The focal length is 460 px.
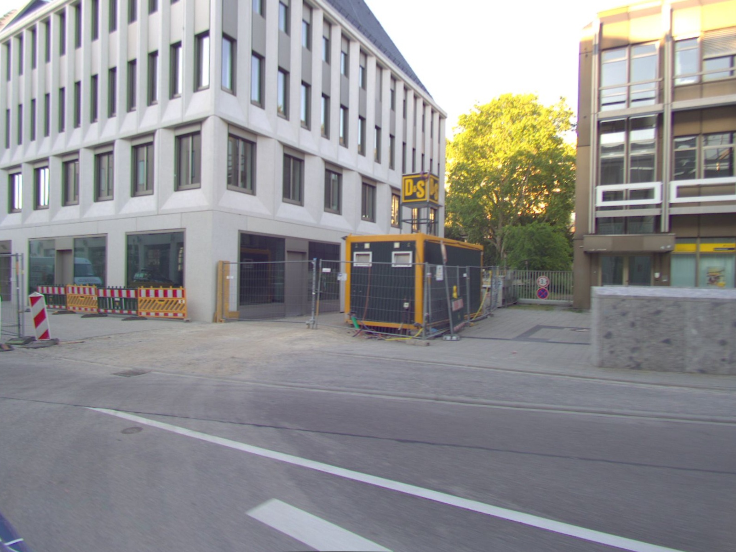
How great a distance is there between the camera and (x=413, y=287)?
12804 mm

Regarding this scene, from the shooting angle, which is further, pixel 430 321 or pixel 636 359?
pixel 430 321

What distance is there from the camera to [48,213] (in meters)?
19.8

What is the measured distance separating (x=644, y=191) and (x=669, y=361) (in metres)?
18.1

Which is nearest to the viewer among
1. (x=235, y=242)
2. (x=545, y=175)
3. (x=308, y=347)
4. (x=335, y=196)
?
(x=308, y=347)

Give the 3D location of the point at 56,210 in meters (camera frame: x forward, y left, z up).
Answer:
(19.44, 13.73, 2.80)

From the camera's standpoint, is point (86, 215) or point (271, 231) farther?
point (86, 215)

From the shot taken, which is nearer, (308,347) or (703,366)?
(703,366)

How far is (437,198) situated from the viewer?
15806 mm

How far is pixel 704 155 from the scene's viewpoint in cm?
1917

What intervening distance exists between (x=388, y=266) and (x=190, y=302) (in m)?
6.85

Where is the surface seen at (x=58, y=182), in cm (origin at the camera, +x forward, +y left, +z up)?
(1946, 1366, 402)

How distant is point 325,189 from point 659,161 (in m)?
13.9

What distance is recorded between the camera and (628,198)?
23.5 meters

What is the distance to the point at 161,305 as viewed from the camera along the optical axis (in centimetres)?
1466

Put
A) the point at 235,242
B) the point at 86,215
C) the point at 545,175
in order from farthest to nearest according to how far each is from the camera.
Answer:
the point at 545,175 → the point at 86,215 → the point at 235,242

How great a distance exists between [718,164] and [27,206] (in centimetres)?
3349

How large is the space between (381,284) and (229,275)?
5.29 metres

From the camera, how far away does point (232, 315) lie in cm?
1511

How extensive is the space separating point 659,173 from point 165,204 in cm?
1951

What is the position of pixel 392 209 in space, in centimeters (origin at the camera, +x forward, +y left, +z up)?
(2657, -138, 370)

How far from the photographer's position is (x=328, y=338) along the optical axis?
1187cm

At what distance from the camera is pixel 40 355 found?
8.79m
